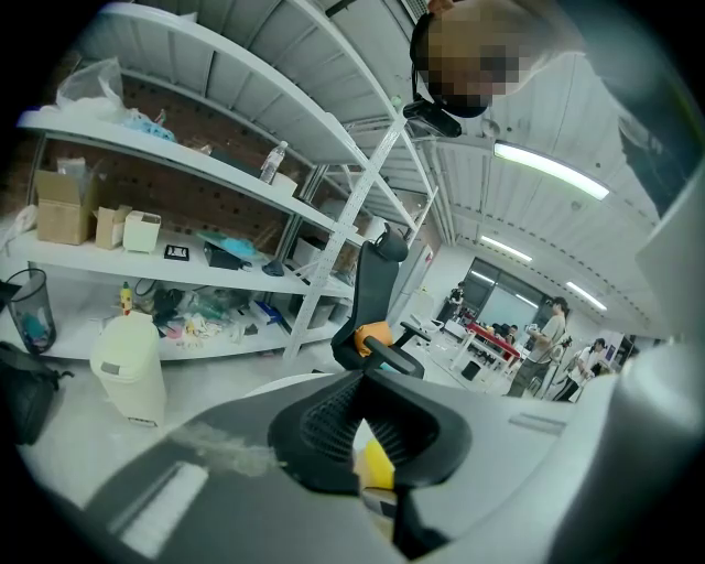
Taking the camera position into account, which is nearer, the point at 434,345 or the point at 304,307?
the point at 304,307

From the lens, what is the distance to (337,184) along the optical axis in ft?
4.48

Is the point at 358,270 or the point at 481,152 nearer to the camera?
the point at 358,270

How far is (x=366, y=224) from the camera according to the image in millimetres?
1955

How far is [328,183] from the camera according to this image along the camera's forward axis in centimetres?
133.4

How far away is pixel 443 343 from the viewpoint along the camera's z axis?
3104mm

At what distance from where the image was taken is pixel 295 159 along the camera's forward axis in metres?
1.06

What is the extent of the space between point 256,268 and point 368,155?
1.43 metres

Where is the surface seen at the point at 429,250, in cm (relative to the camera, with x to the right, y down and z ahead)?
(108.3, -52.7, 235.5)

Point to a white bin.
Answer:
[127,365]

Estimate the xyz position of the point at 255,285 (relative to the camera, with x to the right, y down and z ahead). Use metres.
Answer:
(-0.487, 0.001, 0.720)

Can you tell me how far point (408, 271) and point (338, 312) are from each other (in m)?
1.26

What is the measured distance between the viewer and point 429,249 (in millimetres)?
2333

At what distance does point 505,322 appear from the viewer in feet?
11.76

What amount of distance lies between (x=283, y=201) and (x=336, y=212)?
73.3cm

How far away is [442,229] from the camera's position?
3.68 meters

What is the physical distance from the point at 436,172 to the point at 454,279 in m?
3.25

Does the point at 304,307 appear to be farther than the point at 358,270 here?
Yes
